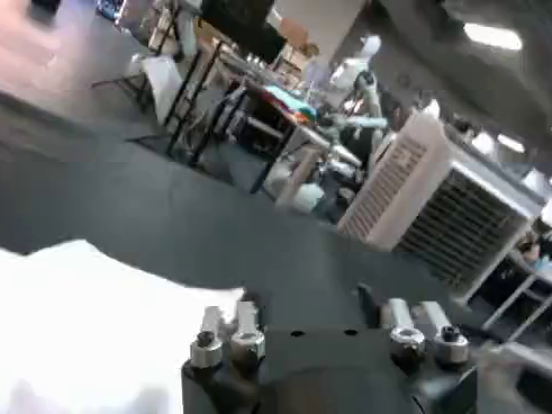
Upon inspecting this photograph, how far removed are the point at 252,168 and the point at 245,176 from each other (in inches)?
13.60

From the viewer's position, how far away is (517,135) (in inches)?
259.21

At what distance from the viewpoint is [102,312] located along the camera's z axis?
0.289m

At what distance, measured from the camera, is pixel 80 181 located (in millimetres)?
419

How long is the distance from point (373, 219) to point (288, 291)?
48.37 inches

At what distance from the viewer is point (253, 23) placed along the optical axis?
7.244ft

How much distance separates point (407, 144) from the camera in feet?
5.326

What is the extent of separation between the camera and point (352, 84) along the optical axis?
3.062m

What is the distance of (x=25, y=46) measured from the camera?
316.6 centimetres

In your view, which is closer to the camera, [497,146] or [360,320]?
[360,320]

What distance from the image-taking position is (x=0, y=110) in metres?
0.450

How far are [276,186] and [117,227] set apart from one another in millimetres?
2789

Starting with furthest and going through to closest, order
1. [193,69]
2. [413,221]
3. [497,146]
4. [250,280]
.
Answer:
[497,146]
[193,69]
[413,221]
[250,280]

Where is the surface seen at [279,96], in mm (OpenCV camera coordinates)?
(23, -635, 2131)

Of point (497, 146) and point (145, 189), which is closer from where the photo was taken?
point (145, 189)

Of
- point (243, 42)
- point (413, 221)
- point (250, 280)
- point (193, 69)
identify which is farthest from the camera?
point (193, 69)

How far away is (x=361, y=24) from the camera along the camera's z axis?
6858 mm

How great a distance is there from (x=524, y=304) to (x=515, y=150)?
3474 millimetres

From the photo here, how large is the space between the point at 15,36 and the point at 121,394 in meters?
3.953

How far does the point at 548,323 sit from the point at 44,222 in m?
5.482

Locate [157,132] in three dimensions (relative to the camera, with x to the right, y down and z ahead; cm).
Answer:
(-98.3, -62.7, 317.3)

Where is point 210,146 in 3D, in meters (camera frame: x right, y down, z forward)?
(-0.629, -0.586, 3.666)

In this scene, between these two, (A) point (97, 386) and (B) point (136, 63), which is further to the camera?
(B) point (136, 63)
